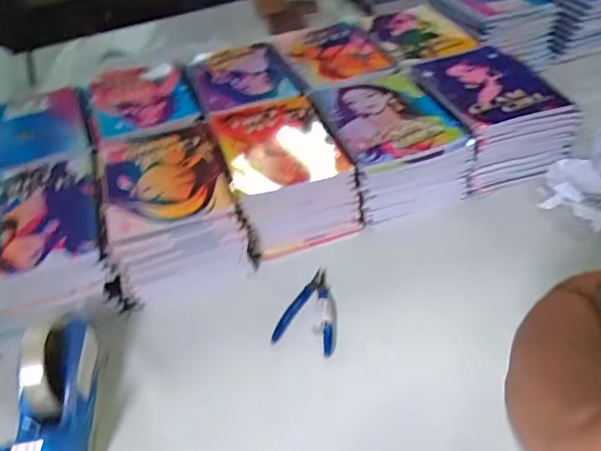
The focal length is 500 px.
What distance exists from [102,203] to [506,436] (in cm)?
50.9

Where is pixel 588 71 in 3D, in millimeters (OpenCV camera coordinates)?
(579, -310, 1027)

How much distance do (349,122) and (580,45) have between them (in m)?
0.591

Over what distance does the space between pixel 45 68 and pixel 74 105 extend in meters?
0.494

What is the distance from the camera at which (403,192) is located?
0.676 metres

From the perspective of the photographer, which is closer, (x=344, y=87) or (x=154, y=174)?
(x=154, y=174)

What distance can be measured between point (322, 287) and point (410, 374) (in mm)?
147

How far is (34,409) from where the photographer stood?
0.460 metres

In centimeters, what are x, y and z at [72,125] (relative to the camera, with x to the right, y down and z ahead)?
(-34.6, -15.1, 74.2)

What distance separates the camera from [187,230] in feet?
1.893

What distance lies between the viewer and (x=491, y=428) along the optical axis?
500mm

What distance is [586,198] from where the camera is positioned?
0.682 metres

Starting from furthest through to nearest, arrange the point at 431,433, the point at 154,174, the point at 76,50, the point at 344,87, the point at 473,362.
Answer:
the point at 76,50 > the point at 344,87 > the point at 154,174 > the point at 473,362 > the point at 431,433

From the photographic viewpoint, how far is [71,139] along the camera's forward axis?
0.716m

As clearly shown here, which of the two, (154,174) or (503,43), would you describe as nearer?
(154,174)

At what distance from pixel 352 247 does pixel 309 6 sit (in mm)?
781

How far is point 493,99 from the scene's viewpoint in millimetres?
712

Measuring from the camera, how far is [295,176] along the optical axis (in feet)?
2.019

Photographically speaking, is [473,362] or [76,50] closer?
[473,362]

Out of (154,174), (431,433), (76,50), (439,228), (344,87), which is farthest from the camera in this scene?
(76,50)

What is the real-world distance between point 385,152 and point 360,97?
135mm

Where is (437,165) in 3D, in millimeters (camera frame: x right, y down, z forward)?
(177, -77, 654)

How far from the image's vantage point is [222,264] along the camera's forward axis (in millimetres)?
616
